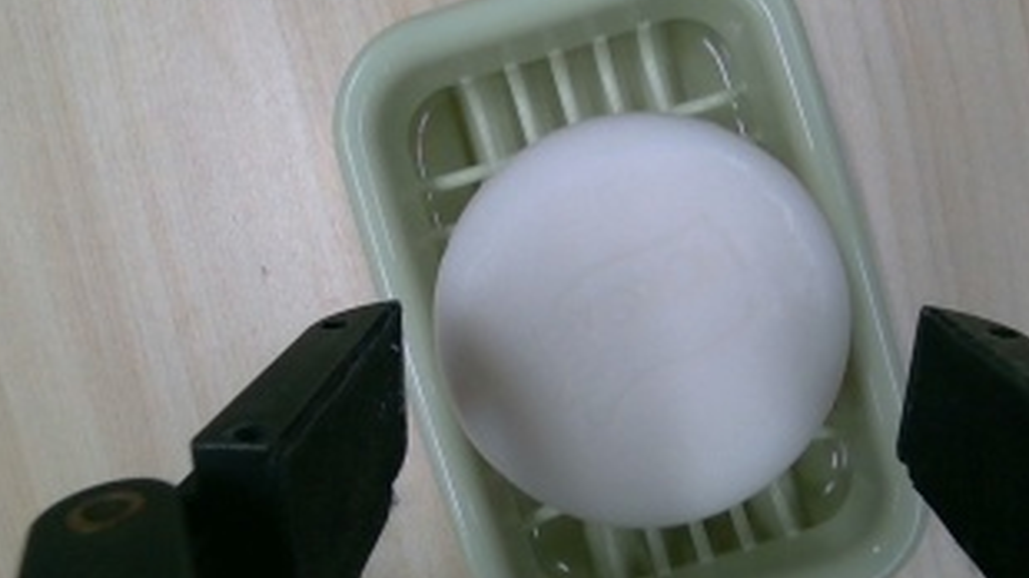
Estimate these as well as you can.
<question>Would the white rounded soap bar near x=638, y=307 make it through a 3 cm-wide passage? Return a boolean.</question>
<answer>false</answer>
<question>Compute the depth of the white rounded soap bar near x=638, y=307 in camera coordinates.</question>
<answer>10.4 cm</answer>
